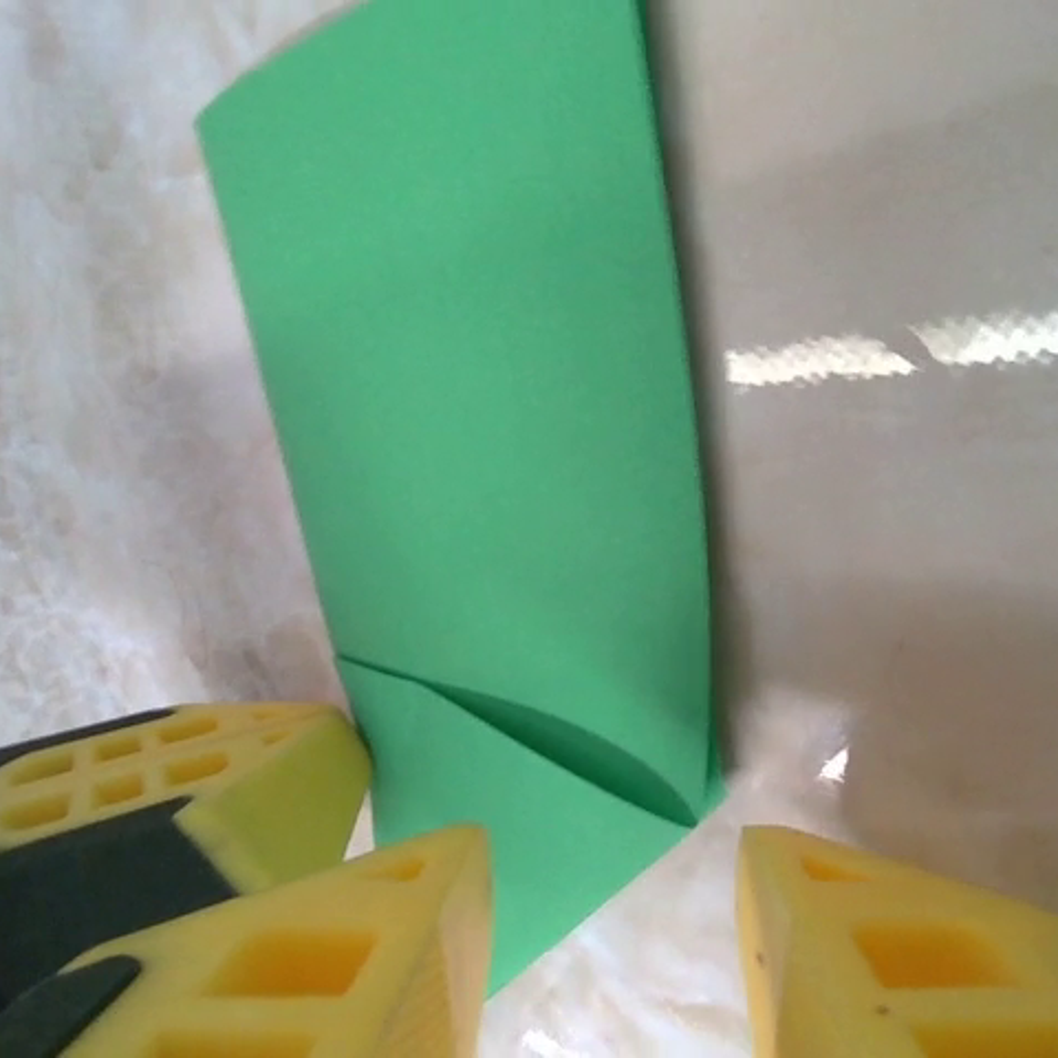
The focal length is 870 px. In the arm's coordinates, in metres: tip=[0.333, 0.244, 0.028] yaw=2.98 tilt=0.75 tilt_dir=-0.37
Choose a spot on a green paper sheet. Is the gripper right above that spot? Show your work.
Green paper sheet: pixel (437, 175)
Going straight down, the gripper lands at: (715, 794)
Gap right in the picture ≈ -0.042 m
Gap up in the picture ≈ 0.072 m
Picture right, in the arm's axes = (cos(yaw), sin(yaw)) = (cos(2.98), sin(2.98)) = (-0.987, 0.161)
Picture up, in the arm's axes = (-sin(yaw), cos(yaw)) = (-0.161, -0.987)
Move = gap right * picture right + gap up * picture up = -0.042 * (-0.987, 0.161) + 0.072 * (-0.161, -0.987) = (0.030, -0.078) m
New position = tip + move = (0.333, 0.244) + (0.030, -0.078) = (0.363, 0.166) m
Distance to move = sqrt(0.030^2 + (-0.078)^2) = 0.084 m
Lined up (within 0.02 m)? 0.084 >= 0.02, so no
